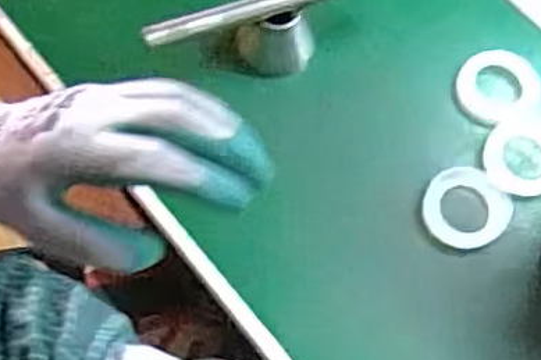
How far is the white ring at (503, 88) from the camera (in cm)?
62.0
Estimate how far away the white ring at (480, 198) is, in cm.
58.9
